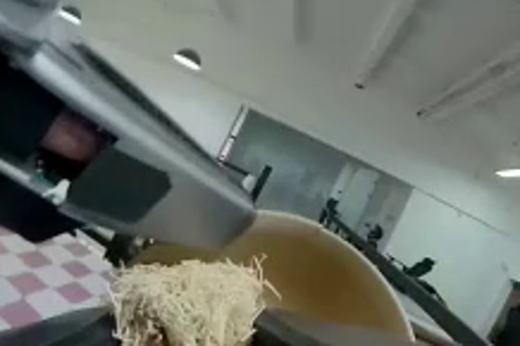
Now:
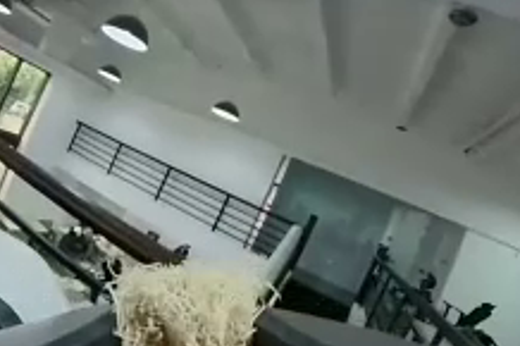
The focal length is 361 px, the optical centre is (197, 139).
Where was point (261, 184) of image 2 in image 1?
[217, 135]
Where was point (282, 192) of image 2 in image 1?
[238, 143]
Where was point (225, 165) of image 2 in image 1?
[183, 114]
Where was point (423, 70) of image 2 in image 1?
[386, 30]
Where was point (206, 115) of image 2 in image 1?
[167, 62]
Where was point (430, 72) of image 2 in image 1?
[393, 33]
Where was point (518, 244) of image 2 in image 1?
[461, 206]
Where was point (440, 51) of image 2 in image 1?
[407, 12]
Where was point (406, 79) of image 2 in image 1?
[369, 39]
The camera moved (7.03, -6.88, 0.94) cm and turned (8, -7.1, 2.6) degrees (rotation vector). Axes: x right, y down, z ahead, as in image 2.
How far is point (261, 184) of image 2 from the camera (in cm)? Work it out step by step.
Match in image 1: (217, 135)
Lens distortion: small
Without the rotation = (217, 135) rotated by (-8, 7.1, -2.6) degrees = (264, 184)
Shift in x = 264 − 261 = 3 px, too small to triangulate
Estimated depth ≈ 666.2 cm
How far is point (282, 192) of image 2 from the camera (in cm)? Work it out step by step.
Match in image 1: (238, 143)
Lens distortion: small
Without the rotation = (238, 143) rotated by (-8, 7.1, -2.6) degrees = (286, 192)
Shift in x = 286 − 282 = 4 px, too small to triangulate
Estimated depth ≈ 674.8 cm
